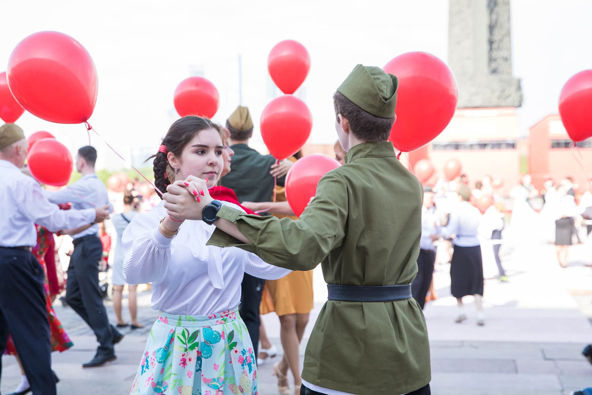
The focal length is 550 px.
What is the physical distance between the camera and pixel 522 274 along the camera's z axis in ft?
36.3

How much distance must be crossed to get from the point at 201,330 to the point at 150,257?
405mm

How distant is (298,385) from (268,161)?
5.69ft

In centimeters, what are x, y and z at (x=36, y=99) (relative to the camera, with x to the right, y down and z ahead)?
(-133, -50, 283)

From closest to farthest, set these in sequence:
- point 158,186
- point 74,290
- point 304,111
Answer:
point 158,186, point 304,111, point 74,290

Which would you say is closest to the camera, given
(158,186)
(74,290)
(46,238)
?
(158,186)

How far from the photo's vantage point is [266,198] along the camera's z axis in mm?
4309

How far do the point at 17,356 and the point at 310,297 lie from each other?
8.43 ft

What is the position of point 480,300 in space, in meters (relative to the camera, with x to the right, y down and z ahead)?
(2.36, 1.32, 7.06)

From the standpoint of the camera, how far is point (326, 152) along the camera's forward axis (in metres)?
28.3

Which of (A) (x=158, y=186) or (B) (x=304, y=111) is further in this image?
(B) (x=304, y=111)

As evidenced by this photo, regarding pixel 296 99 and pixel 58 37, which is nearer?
pixel 58 37

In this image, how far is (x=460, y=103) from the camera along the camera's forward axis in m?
23.1

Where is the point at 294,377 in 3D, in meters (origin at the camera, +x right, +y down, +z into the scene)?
(-0.01, 1.35, 4.14)

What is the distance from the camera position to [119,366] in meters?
5.38

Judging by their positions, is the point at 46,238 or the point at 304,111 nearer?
the point at 304,111

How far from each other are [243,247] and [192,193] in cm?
22

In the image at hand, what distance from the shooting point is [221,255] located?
226 centimetres

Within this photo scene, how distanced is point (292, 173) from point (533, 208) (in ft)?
57.8

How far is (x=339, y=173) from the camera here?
6.01ft

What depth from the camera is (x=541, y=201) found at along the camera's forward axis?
19.7 meters

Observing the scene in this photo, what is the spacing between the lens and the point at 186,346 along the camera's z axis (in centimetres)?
216

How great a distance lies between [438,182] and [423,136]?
34.0 feet
